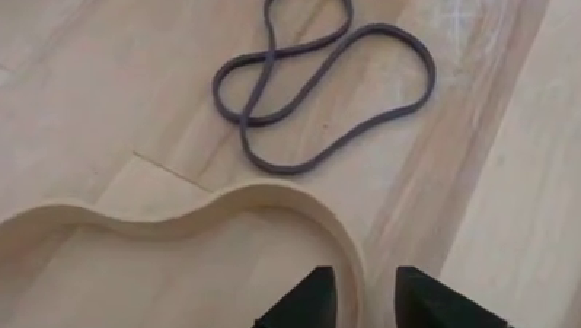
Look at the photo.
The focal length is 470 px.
depth of pixel [224, 96]: 5.6 inches
distance from pixel [121, 9] to pixel [503, 147]: 4.8 inches
true distance pixel [299, 241] to pixel [226, 231]: 0.8 inches
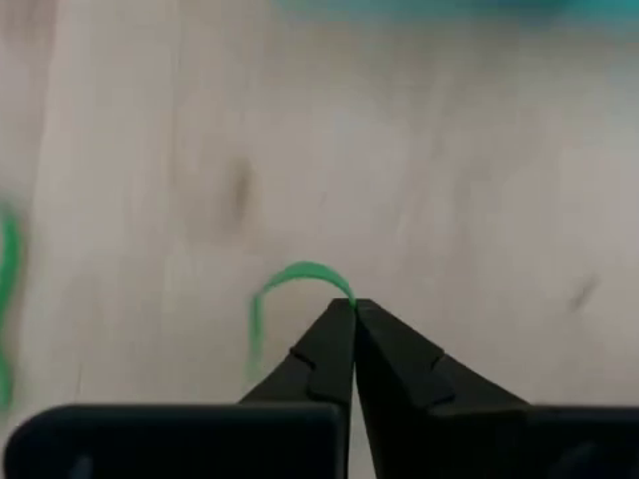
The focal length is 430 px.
depth of pixel [614, 274]: 6.3 inches
distance from pixel [377, 41] to pixel [614, 274]: 4.8 inches
true distance pixel [527, 201] to pixel [21, 147]: 7.3 inches
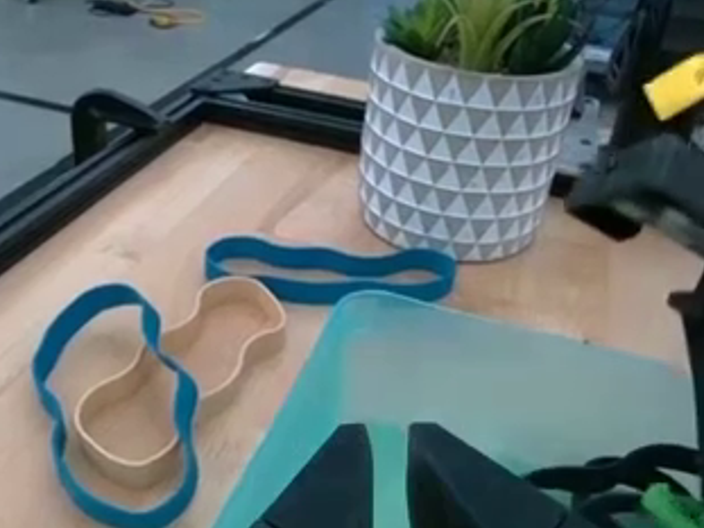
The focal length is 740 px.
depth of pixel [408, 46]: 17.9 inches
distance from pixel [152, 46] to pixel [408, 46]: 133.4 inches
true distance pixel [306, 112] to pixel [433, 520]: 23.6 inches
